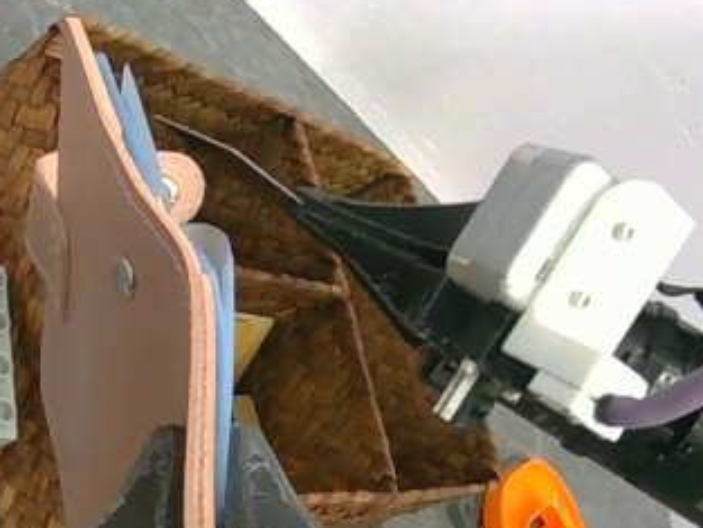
distance from point (522, 470) to the card holder at (120, 295) is roughly 54 cm
Point (295, 445) is more remote from the camera than the card holder at (120, 295) by 28 cm.
Depth-wise, point (654, 48) exceeds point (266, 169) by 25 cm.
Point (295, 445) and point (373, 16) are 36 cm apart.
The direct distance between point (358, 151) and point (654, 48) works out to 30 cm.
Taking depth into account, point (266, 169) and point (463, 135) are 34 cm apart.
Relative to the camera, point (522, 470) sits at a depth of 65 cm.
